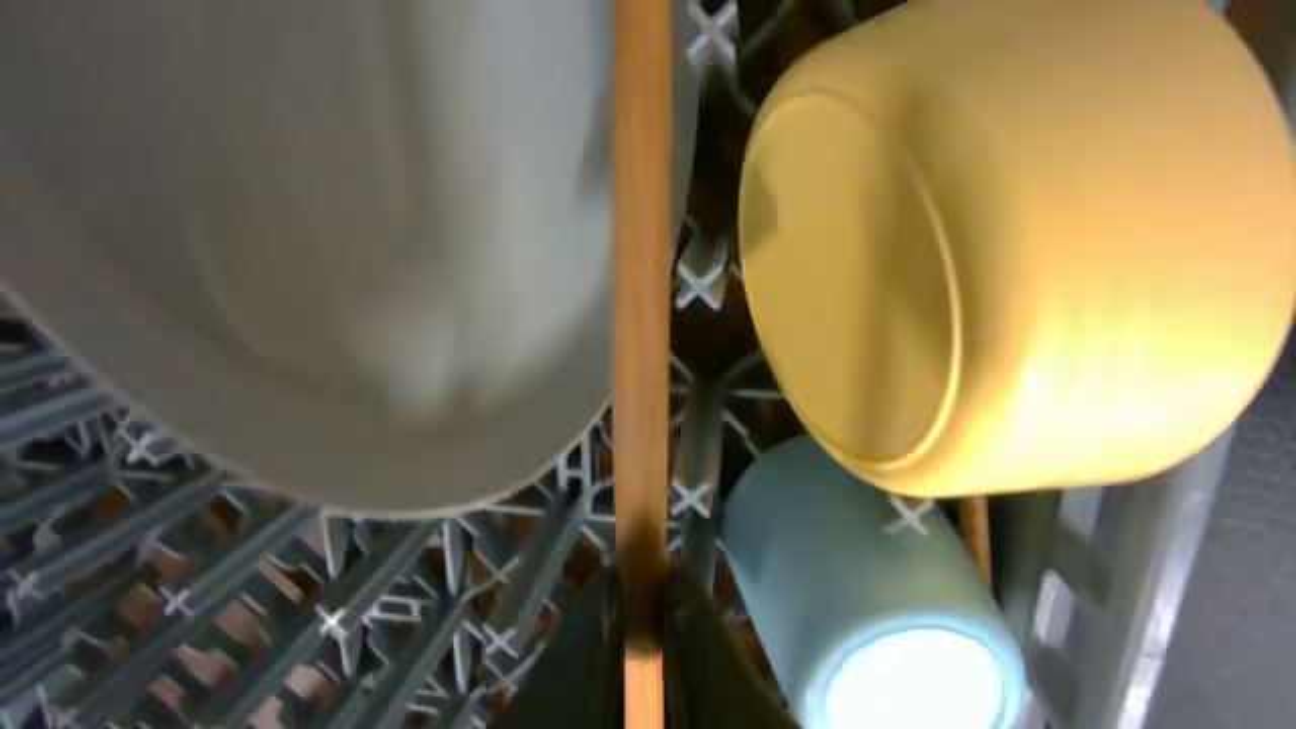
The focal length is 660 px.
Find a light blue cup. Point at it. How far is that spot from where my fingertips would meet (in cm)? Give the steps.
Where the fingertips would meet: at (644, 599), depth ≈ 9.5 cm
Light blue cup: at (871, 620), depth ≈ 15.3 cm
Forward = object depth − fingertip depth = 15.3 − 9.5 = 5.8 cm
Right of the fingertips ≈ 5.2 cm
Down from the fingertips ≈ 2.6 cm
Total distance = √(forward² + right² + down²) = √(5.8² + 5.2² + 2.6²) = 8.2 cm
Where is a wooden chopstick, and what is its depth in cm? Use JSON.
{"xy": [642, 304], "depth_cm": 8.8}
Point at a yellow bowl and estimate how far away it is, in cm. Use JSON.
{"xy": [1015, 241], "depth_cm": 9.6}
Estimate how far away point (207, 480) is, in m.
0.28
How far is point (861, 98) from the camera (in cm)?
11.2
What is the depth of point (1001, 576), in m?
0.20
